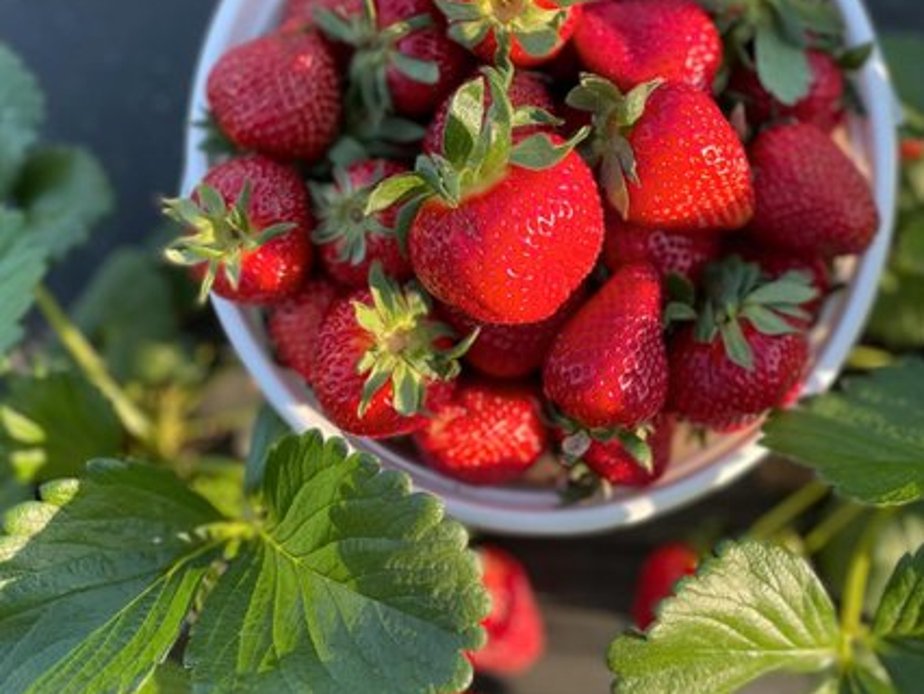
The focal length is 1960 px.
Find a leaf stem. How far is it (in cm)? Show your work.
Location: (92, 365)
Edge pixels: (35, 287), (148, 443)
Apparent size = √((148 − 35)² + (443 − 287)²) = 193 px
Physical size ≈ 5.8 cm
Depth = focal length × physical size ÷ apparent size = 1960 × 5.8 ÷ 193 = 58.9 cm
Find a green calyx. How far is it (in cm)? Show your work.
Location: (473, 150)
Edge pixels: (371, 213), (541, 109)
Apparent size = √((541 − 371)² + (213 − 109)²) = 199 px
Physical size ≈ 4.5 cm
Depth = focal length × physical size ÷ apparent size = 1960 × 4.5 ÷ 199 = 44.3 cm
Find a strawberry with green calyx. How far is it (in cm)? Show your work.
Location: (497, 211)
Edge pixels: (467, 83), (528, 322)
Apparent size = √((528 − 467)² + (322 − 83)²) = 247 px
Physical size ≈ 5.7 cm
Depth = focal length × physical size ÷ apparent size = 1960 × 5.7 ÷ 247 = 45.2 cm
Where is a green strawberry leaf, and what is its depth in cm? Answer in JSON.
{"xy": [339, 603], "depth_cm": 47.6}
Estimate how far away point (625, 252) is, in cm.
49.3
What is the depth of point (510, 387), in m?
0.503
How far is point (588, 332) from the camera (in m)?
0.474
